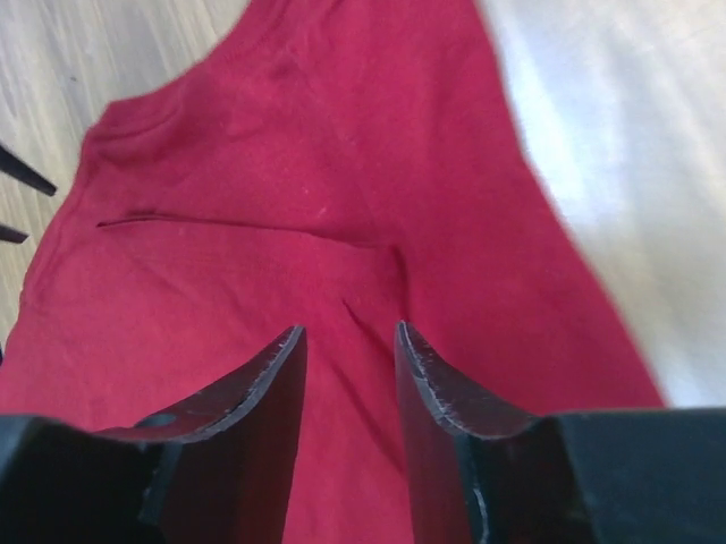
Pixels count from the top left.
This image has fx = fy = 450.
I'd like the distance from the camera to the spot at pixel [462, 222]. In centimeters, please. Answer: It's roughly 19.4 centimeters from the lens.
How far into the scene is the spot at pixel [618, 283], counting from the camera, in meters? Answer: 0.170 meters.
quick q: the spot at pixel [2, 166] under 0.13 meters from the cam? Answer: no
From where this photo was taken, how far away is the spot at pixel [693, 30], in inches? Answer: Close to 6.1 inches.
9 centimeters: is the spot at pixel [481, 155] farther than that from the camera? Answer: yes
